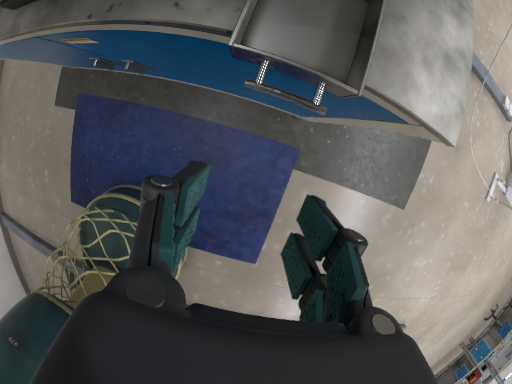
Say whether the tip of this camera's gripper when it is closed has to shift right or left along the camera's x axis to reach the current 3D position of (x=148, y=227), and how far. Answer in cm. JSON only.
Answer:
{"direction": "left", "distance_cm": 2.8}

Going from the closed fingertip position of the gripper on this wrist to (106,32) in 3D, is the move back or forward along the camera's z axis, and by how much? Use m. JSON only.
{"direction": "forward", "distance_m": 0.025}

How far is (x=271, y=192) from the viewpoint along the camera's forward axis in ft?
3.100

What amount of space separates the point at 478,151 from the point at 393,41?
1625mm

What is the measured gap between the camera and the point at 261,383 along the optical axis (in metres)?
0.022

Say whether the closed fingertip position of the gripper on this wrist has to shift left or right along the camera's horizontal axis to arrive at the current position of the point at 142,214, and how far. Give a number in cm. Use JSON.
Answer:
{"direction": "left", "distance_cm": 3.5}

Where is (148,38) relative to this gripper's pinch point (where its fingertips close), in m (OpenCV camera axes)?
(-0.116, -0.192, 0.049)

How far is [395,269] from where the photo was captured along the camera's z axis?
1.159 meters

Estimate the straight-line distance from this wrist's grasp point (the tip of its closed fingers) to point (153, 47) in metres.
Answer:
0.265

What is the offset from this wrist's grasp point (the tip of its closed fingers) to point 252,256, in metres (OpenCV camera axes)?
(-0.013, 0.309, 0.932)

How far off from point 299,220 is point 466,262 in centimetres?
234.1

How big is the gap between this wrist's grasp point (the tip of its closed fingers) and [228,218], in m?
0.870

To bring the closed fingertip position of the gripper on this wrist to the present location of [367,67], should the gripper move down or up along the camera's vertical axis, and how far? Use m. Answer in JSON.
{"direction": "up", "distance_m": 0.101}

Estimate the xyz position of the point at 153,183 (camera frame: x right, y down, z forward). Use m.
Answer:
(-0.040, -0.003, 0.077)

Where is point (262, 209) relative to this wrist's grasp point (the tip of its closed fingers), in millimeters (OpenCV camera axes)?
(34, 60, 844)

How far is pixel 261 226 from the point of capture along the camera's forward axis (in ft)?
3.285

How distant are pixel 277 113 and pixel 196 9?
74.8cm

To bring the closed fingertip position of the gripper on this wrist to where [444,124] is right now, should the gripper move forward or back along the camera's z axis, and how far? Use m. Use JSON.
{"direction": "forward", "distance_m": 0.023}

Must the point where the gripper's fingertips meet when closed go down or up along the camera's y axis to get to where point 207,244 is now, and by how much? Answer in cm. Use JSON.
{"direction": "down", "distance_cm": 24.2}

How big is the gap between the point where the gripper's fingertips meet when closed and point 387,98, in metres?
0.155
